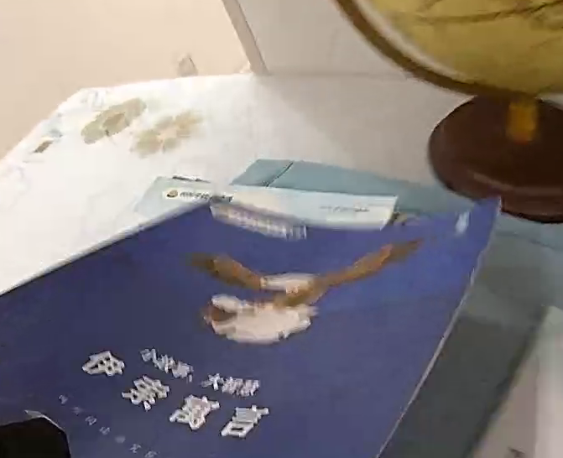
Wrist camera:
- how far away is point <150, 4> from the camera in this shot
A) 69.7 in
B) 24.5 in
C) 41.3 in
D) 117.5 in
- A
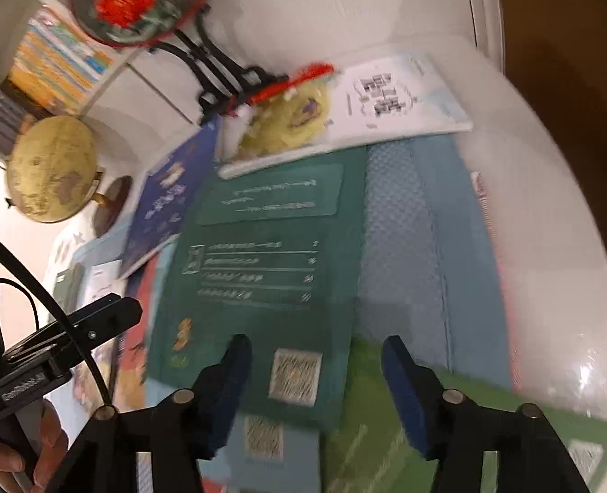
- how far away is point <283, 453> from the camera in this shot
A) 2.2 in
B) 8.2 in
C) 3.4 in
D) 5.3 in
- D
